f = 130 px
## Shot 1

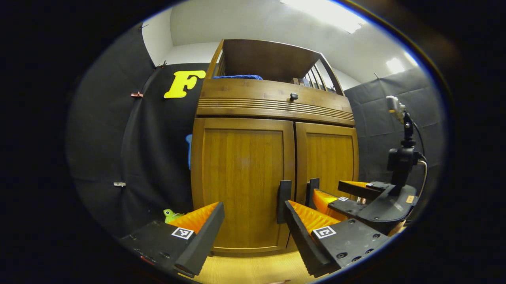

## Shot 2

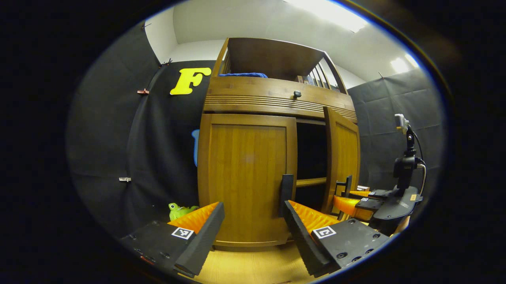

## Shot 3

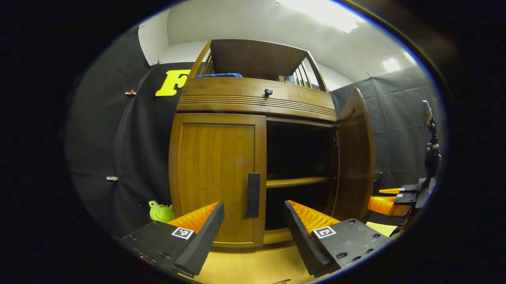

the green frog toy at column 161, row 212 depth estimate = 32.8 cm
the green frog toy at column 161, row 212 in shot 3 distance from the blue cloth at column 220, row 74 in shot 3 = 65.9 cm
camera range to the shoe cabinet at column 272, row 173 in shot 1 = 32.5 cm
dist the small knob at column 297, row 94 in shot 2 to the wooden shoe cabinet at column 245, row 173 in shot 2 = 31.6 cm
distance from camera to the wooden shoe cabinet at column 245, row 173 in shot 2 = 33.3 cm
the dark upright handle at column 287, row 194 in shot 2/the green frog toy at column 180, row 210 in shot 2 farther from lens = the green frog toy
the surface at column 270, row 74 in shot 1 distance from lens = 75.9 cm
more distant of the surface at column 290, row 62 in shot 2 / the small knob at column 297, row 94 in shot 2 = the surface at column 290, row 62 in shot 2
